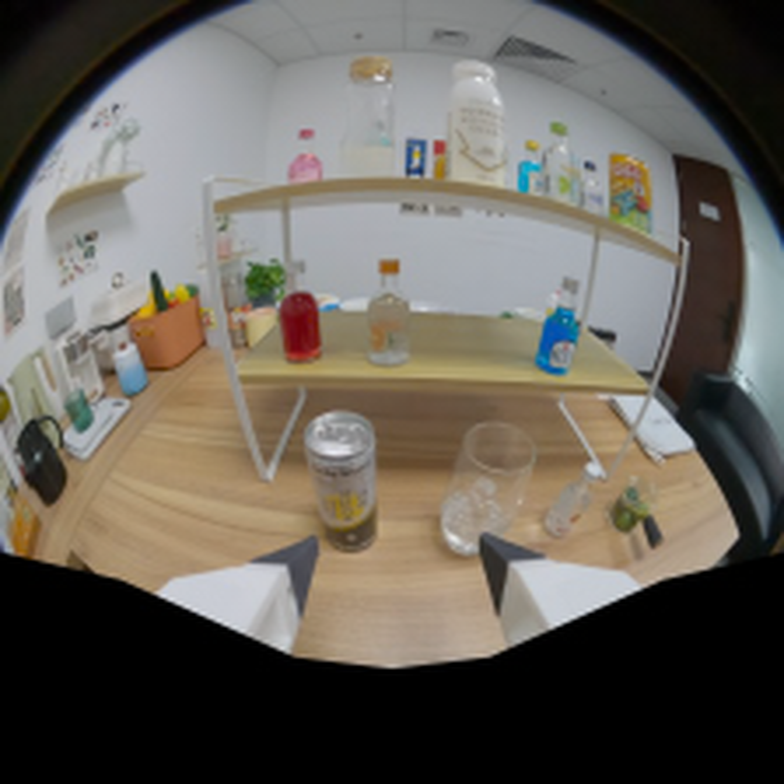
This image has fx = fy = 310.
**With the least rotation, the arm should get the blue bottle at (558, 334) off the edge of the image. Should the camera yaw right or left?
(A) right
(B) left**
B

**If the green plant and the blue bottle at (558, 334) were swept rightward together in the camera's view, which of the blue bottle at (558, 334) or the green plant would be at the back, liable to be bumped from behind?
(A) the green plant
(B) the blue bottle**
A

**Which statement about distance from the camera is true: the green plant is nearer or the red bottle at (302, 327) is nearer?
(A) the green plant is nearer
(B) the red bottle is nearer**
B

**A robot must reject the incorrect claim about distance to the camera. Which does it reject: the red bottle at (302, 327) is nearer or the green plant is nearer?
(A) the red bottle is nearer
(B) the green plant is nearer**
B

**Would taping a card over the left half of the image leave the green plant mostly uncovered?
(A) no
(B) yes**
A

